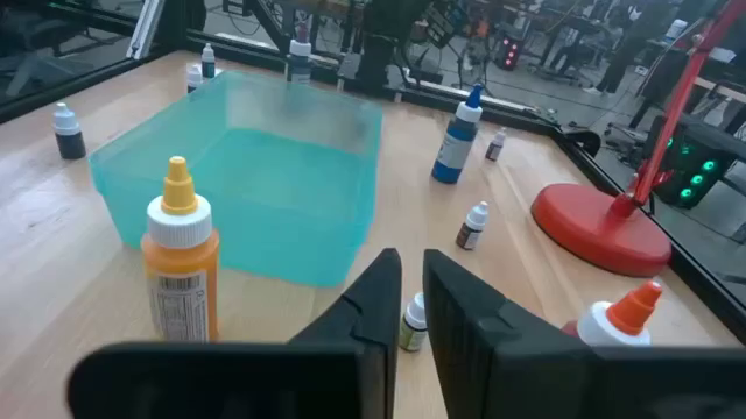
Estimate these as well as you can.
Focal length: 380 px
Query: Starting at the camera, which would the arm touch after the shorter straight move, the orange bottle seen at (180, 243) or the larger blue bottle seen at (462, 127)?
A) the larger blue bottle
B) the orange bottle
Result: B
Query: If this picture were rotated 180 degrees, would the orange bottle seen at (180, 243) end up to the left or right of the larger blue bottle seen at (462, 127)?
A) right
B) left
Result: A
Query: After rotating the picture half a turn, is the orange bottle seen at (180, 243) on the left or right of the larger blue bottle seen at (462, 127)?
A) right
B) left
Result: A
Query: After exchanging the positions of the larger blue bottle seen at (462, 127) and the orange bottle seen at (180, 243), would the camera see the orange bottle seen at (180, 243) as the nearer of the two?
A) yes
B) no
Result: B
